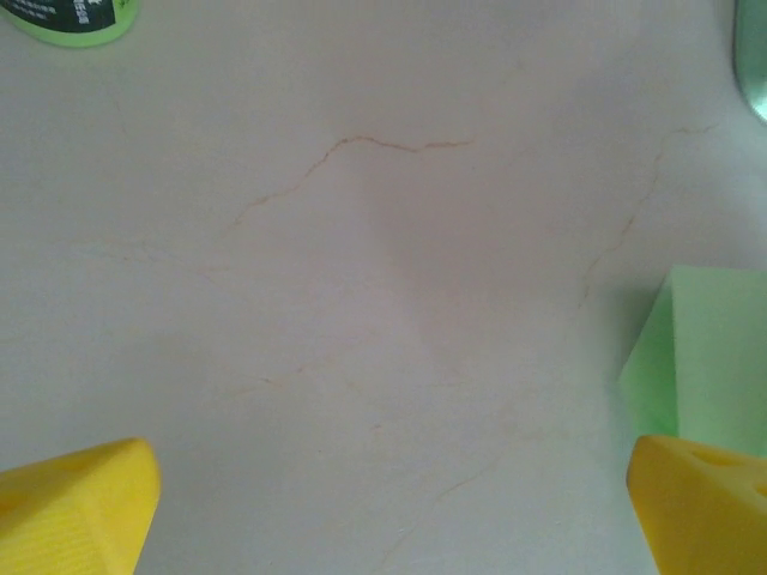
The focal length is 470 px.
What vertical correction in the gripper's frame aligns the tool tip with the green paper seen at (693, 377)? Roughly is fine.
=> 7 centimeters down
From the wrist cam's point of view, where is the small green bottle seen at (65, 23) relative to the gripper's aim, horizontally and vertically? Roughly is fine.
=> 11 centimeters left and 8 centimeters up
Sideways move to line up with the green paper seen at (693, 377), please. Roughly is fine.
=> 15 centimeters right
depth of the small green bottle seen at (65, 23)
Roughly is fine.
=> 16 centimeters
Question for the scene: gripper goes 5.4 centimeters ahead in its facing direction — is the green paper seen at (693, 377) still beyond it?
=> yes
